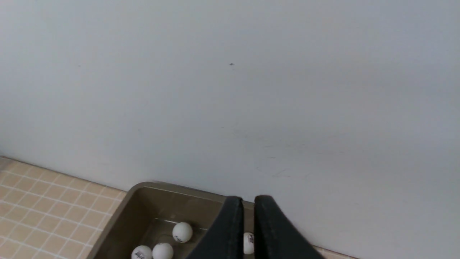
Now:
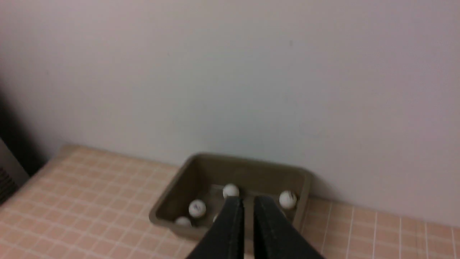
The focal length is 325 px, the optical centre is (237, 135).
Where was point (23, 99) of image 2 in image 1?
out of view
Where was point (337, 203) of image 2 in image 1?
hidden
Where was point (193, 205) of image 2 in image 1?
[135, 253]
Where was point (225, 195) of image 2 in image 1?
[175, 238]
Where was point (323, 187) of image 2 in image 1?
hidden
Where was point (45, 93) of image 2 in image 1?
out of view
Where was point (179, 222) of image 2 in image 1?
out of view
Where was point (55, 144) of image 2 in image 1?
out of view
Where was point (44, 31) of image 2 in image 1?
out of view
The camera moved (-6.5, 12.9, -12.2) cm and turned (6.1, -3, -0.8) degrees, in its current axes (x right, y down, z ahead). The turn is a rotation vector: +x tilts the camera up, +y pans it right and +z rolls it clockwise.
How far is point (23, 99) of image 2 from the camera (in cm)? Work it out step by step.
In image 1: out of view, so can't triangulate
Depth ≈ 97.1 cm
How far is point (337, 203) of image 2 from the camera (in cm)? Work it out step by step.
In image 1: hidden, so can't triangulate
Depth ≈ 71.5 cm
